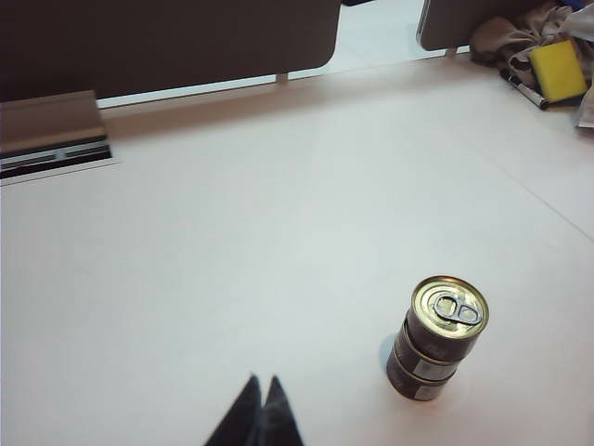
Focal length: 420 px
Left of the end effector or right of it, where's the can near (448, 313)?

I'd say right.

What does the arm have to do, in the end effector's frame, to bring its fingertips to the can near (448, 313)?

It's 4.4 inches right, 5.0 inches down and 6.8 inches forward in the gripper's frame.

